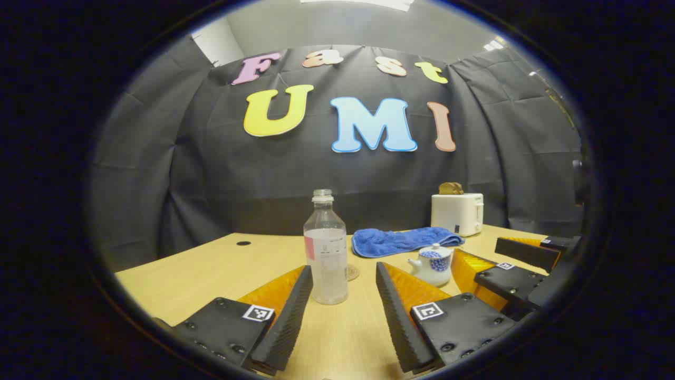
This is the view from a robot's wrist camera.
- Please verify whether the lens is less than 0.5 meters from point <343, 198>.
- No
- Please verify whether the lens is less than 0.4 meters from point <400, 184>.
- No
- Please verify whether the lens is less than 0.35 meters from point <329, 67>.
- No
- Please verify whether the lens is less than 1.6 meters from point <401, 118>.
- Yes
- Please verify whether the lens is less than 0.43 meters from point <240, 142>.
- No
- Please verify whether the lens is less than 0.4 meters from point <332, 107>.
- No
